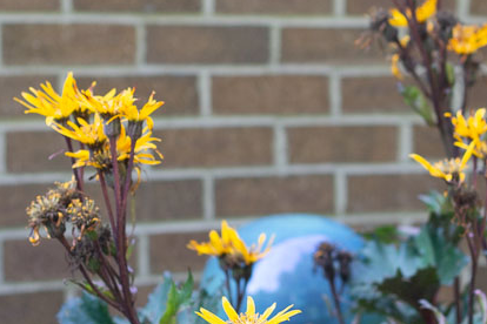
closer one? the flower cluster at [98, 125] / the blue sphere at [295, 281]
The flower cluster, by the look of it.
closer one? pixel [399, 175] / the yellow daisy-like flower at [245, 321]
The yellow daisy-like flower at [245, 321], by the look of it.
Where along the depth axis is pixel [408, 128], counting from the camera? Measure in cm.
About 237.3 centimetres from the camera.
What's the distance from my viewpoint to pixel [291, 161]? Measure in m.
Looks like 2.308 metres.
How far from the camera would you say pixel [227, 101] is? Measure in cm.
I'd say 226.7 centimetres.
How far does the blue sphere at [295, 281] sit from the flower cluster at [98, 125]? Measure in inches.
Roughly 18.5 inches in a straight line.
